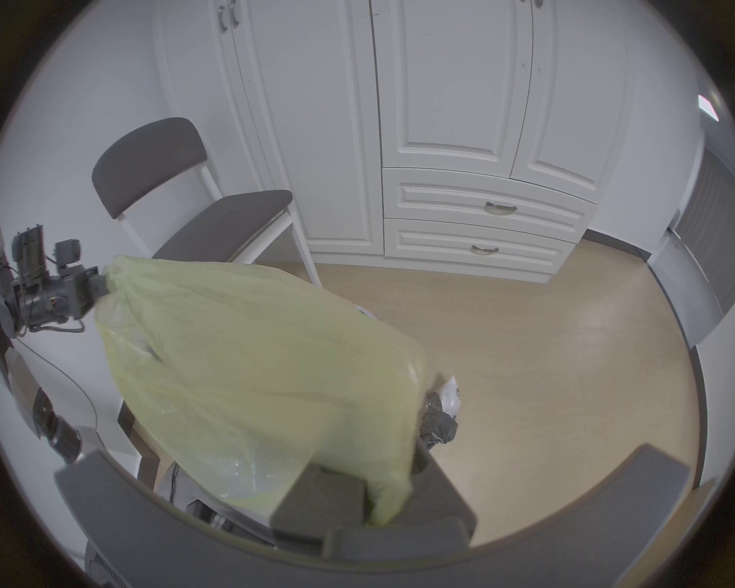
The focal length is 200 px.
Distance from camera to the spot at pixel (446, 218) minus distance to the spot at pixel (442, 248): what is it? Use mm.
-106 mm
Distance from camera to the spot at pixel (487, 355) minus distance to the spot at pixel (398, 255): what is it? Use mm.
-214 mm
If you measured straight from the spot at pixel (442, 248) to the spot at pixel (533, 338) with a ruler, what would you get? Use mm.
501 mm
